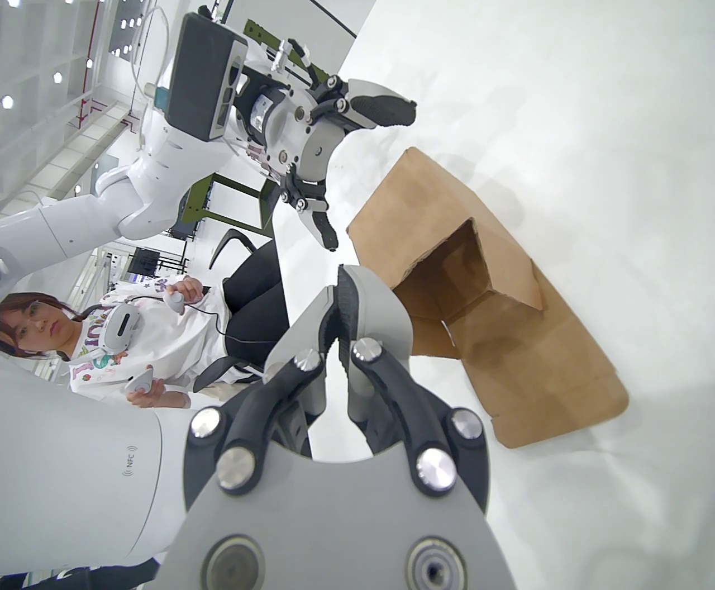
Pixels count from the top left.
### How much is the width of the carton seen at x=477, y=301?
9.7 centimeters

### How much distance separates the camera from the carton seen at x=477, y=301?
20.6 centimeters

